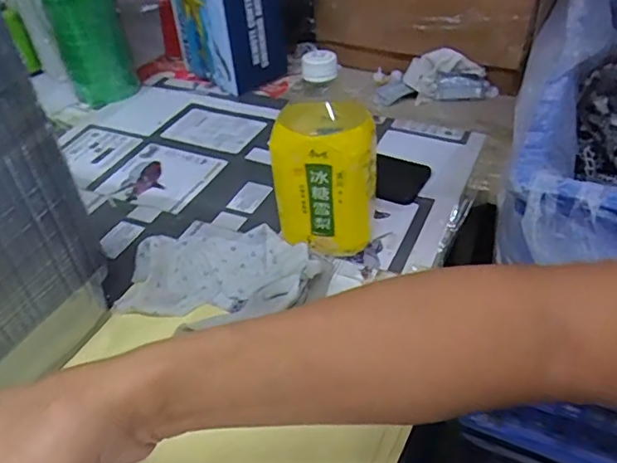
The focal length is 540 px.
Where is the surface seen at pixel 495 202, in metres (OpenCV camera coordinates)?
(0.227, -0.035, 0.661)

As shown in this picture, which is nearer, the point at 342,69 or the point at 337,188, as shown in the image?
the point at 337,188

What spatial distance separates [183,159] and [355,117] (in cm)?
29.5

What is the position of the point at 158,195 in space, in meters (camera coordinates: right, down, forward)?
(-0.186, -0.045, 0.675)

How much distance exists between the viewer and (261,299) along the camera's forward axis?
0.489 meters

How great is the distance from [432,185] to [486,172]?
2.69 inches

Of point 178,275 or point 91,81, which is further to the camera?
point 91,81

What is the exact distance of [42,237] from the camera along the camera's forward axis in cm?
42.3

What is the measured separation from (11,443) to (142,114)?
0.689 meters

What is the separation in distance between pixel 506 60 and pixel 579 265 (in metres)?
0.596

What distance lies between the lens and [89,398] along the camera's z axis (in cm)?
24.8

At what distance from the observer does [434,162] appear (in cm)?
67.9

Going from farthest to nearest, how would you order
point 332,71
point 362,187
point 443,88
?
point 443,88
point 362,187
point 332,71

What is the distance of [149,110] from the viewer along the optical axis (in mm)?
860

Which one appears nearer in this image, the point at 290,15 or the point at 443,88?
the point at 443,88

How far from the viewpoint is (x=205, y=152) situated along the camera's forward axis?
2.446 feet

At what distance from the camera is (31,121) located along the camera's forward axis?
0.386m

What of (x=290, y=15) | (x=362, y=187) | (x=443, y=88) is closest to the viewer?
(x=362, y=187)

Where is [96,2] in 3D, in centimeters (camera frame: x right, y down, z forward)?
(-31.8, -34.3, 81.7)

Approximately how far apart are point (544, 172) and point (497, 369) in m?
0.275

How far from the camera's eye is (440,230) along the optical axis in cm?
61.4

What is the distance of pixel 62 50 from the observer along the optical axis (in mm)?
839

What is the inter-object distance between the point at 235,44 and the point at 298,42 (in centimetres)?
18.9
